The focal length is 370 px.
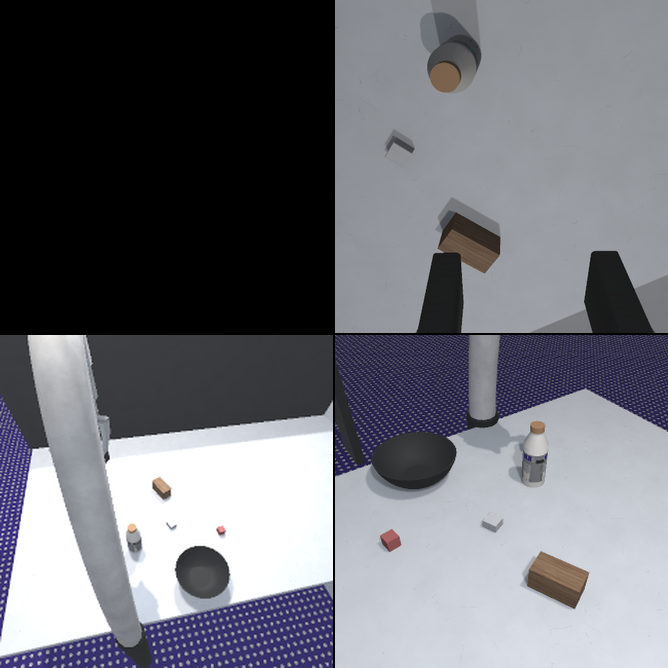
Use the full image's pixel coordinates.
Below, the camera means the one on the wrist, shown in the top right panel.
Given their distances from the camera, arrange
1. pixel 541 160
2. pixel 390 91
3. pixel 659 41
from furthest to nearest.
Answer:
pixel 541 160
pixel 390 91
pixel 659 41

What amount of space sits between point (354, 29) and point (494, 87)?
20.2 centimetres

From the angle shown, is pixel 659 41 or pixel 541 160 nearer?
pixel 659 41

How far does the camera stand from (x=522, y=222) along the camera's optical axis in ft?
2.041

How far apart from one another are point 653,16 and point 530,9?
159mm

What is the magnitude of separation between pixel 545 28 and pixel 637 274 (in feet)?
1.469

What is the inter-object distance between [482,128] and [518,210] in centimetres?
15.2

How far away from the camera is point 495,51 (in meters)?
0.506

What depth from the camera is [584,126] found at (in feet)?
1.799

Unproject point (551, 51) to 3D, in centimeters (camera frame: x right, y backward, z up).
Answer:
(6.8, -50.4, 15.5)

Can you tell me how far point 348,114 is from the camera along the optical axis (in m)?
0.548

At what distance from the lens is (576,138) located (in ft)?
1.828

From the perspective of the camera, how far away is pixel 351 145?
22.39 inches

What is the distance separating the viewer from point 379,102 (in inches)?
21.23

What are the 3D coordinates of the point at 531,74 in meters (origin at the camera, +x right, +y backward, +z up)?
(0.042, -0.518, 0.128)

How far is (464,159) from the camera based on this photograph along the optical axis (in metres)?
0.575

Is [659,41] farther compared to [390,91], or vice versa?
[390,91]
